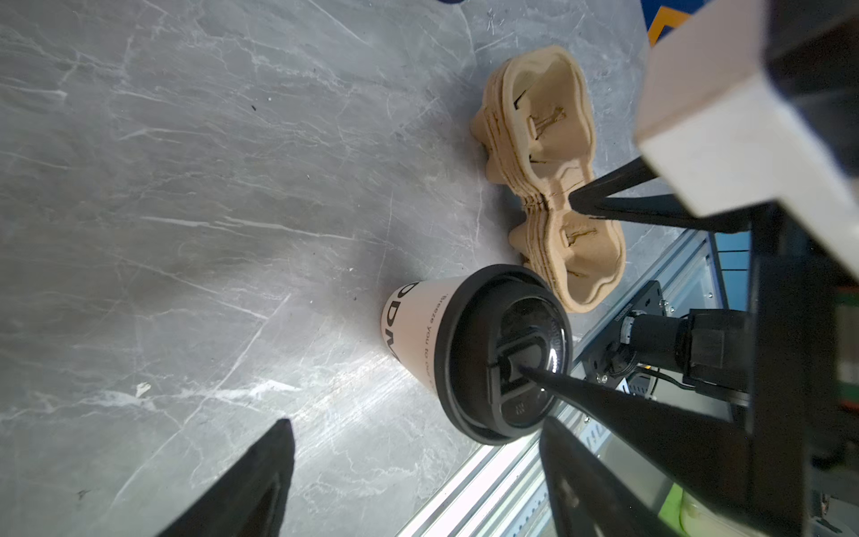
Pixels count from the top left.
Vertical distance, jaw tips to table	14.4cm
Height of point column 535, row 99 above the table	3.4cm
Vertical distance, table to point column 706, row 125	20.6cm
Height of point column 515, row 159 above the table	5.9cm
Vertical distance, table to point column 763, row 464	20.3cm
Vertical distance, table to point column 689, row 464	19.0cm
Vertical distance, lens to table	22.8cm
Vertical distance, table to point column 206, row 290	0.0cm
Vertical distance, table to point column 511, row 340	12.3cm
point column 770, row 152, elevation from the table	21.2cm
